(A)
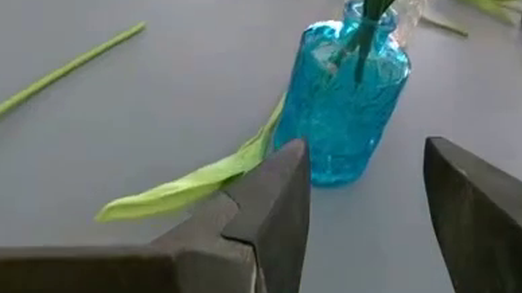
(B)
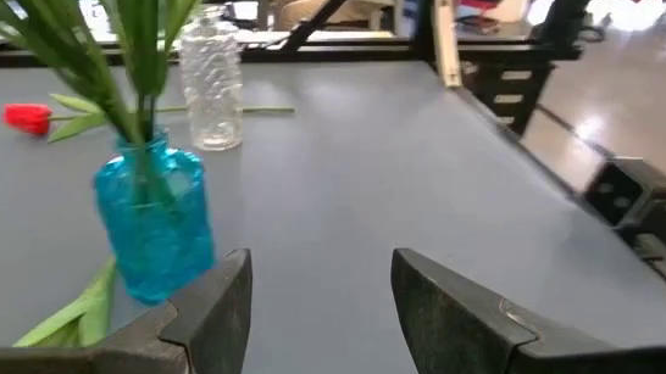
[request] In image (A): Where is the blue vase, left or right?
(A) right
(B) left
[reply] A
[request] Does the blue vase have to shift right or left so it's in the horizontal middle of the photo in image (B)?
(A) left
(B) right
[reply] B
